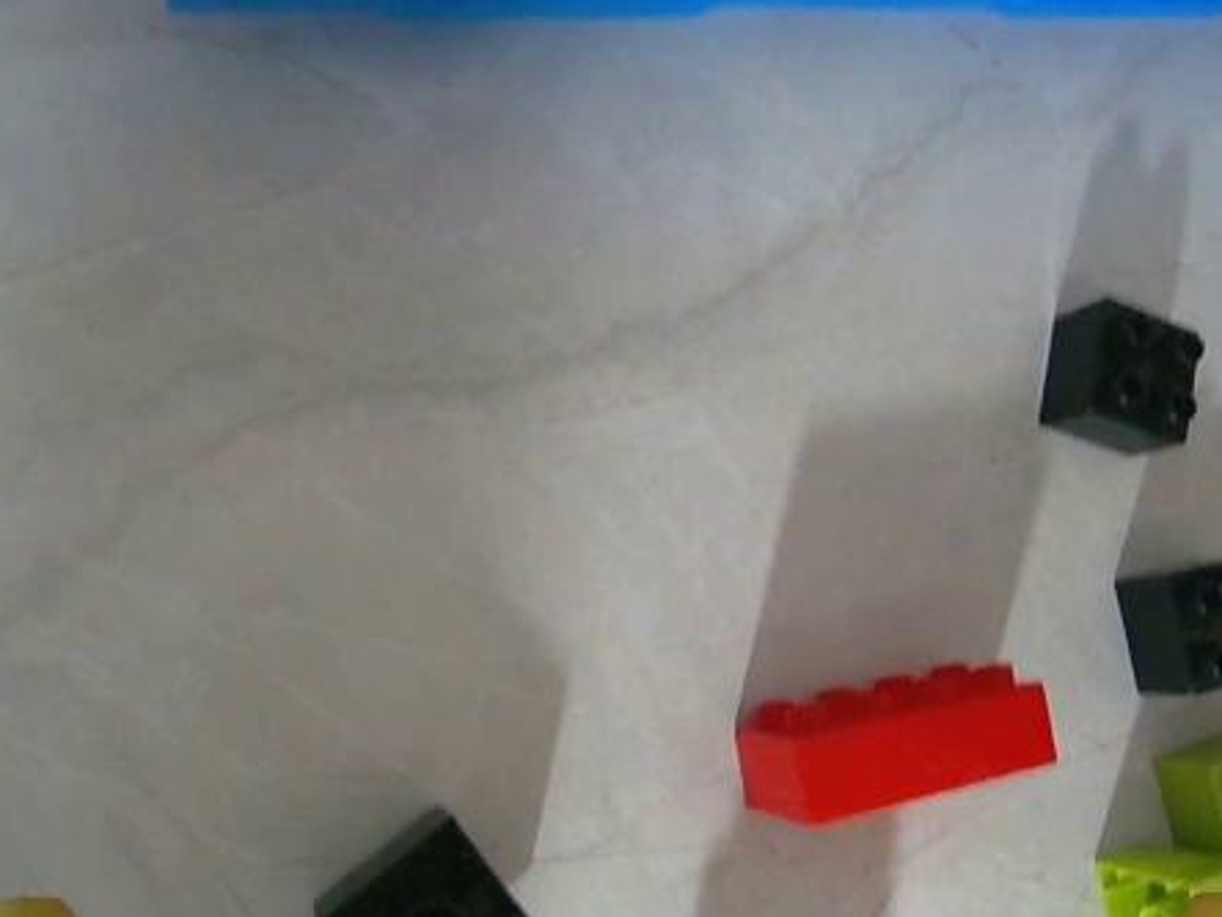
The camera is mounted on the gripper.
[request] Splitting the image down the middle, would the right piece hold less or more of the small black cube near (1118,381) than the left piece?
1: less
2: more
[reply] 2
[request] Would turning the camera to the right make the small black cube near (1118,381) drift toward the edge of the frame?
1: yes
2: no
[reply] 2
